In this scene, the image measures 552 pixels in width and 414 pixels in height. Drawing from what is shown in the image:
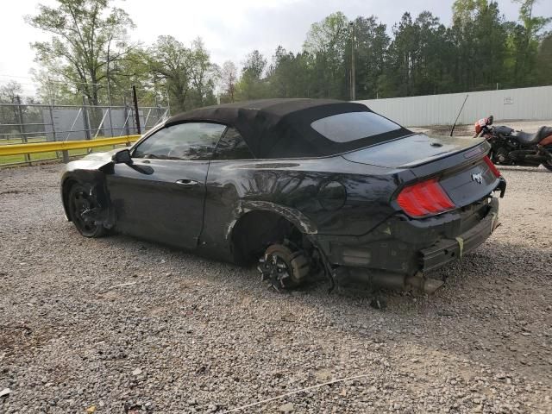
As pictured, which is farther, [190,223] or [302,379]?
[190,223]

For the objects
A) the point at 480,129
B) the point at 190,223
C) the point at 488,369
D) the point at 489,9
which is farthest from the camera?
the point at 489,9

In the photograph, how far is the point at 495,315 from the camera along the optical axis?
2.89 m

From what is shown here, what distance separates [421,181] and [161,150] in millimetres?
2601

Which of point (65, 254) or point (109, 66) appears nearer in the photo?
point (65, 254)

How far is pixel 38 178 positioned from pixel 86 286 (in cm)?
856

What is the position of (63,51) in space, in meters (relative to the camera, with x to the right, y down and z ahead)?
(-18.81, -13.78, 37.03)

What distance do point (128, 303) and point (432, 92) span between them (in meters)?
65.8

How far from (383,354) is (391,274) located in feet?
1.78

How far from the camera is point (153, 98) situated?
46.5m

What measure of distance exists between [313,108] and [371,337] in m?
1.95

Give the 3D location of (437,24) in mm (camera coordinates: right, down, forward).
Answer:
(24043, -27121, 62219)

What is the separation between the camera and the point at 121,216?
4570 millimetres

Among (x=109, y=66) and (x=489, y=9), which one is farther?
(x=489, y=9)

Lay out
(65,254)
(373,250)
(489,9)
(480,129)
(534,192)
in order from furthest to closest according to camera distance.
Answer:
(489,9)
(480,129)
(534,192)
(65,254)
(373,250)

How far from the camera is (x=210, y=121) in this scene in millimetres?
3805

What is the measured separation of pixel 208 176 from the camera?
11.8ft

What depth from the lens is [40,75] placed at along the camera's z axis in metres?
38.7

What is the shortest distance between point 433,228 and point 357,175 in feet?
1.94

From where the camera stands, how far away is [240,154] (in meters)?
3.51

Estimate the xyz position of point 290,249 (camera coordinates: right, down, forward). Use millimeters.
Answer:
(111, 334, 3271)

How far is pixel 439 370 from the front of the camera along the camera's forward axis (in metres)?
2.36

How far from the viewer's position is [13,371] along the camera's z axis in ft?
8.35
